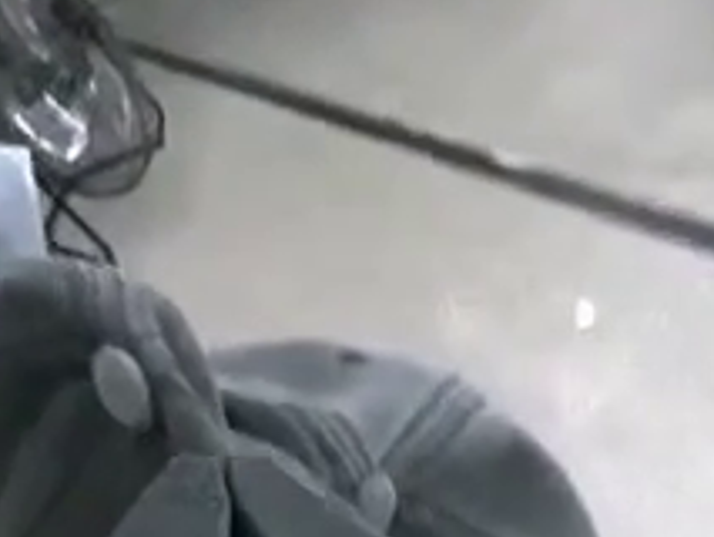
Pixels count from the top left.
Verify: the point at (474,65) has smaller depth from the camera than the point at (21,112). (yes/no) no
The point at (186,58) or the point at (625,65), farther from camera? point at (186,58)
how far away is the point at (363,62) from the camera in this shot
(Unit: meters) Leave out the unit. 2.8
